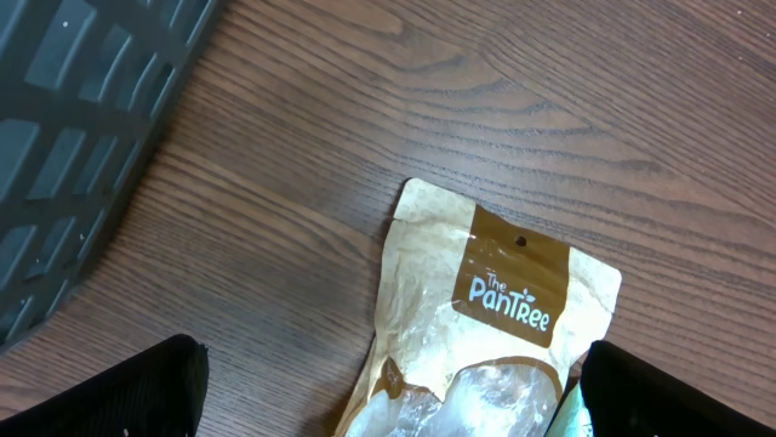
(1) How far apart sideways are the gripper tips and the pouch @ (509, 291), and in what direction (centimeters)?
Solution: right by 7
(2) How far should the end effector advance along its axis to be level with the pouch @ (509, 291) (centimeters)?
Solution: 11
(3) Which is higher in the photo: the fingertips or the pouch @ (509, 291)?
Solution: the pouch @ (509, 291)
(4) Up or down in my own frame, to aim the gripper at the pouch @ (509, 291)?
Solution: down
